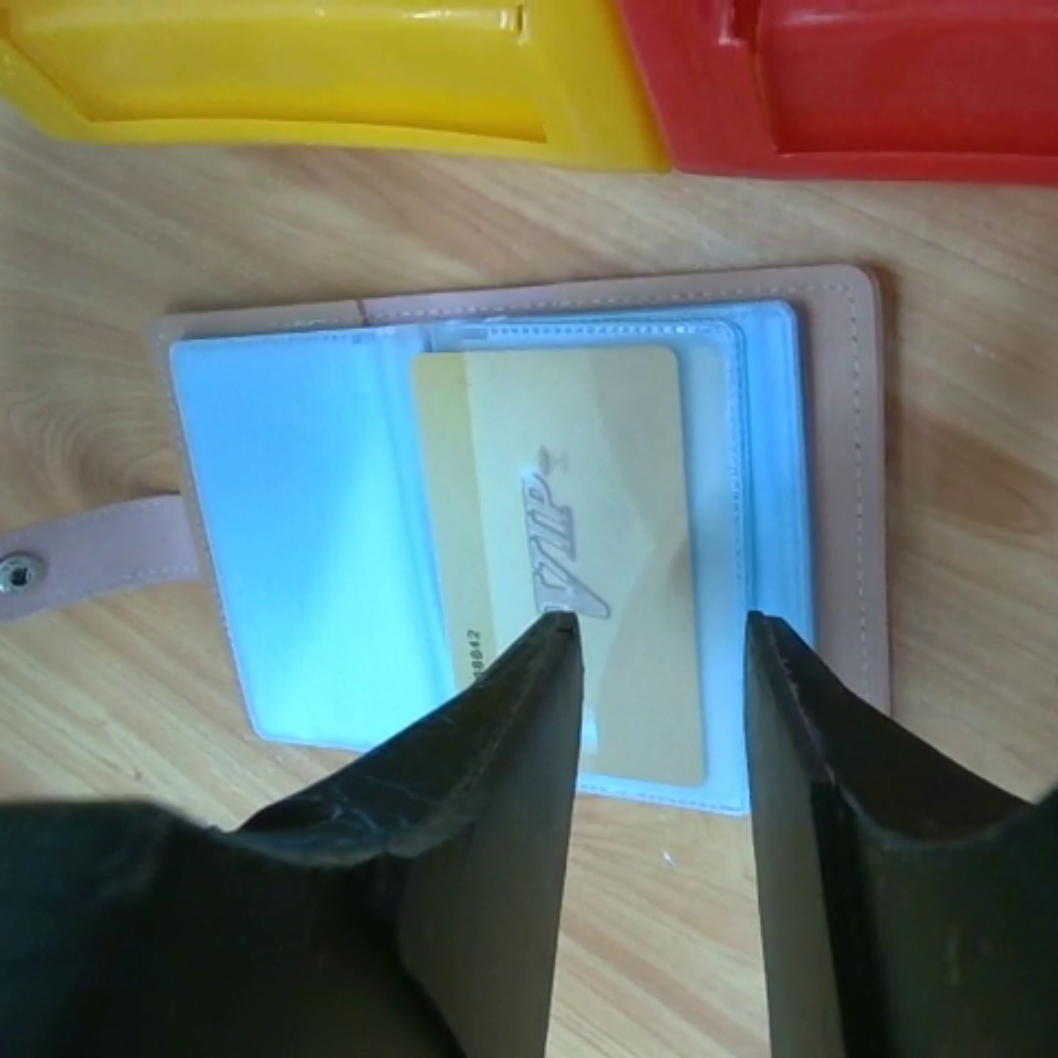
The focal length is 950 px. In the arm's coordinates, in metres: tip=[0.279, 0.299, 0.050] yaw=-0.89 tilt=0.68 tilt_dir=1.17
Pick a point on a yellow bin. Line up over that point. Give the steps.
Yellow bin: pixel (497, 78)
Where the gripper would land: (681, 583)
Gap right in the image: about -0.014 m
Gap up in the image: about 0.081 m
Image right, in the arm's axes = (cos(yaw), sin(yaw)) = (cos(-0.89), sin(-0.89)) = (0.629, -0.777)
Image up, in the arm's axes = (-sin(yaw), cos(yaw)) = (0.777, 0.629)
Move = gap right * image right + gap up * image up = -0.014 * (0.629, -0.777) + 0.081 * (0.777, 0.629) = (0.054, 0.062) m
Target = tip + move = (0.279, 0.299) + (0.054, 0.062) = (0.333, 0.361) m
Length of the move = sqrt(0.054^2 + 0.062^2) = 0.082 m
Lined up to begin with (within 0.02 m)? 0.082 >= 0.02, so no
